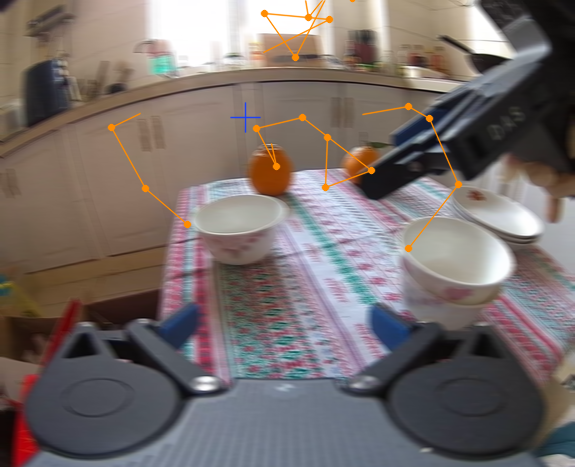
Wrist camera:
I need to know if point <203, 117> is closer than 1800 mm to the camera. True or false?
true
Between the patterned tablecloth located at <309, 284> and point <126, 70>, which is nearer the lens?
the patterned tablecloth located at <309, 284>
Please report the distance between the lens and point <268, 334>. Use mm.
223 mm
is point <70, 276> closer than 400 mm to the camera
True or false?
false
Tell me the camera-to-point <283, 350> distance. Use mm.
207 mm
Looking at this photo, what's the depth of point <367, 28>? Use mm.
1233 mm
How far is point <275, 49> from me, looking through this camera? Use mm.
1233 mm
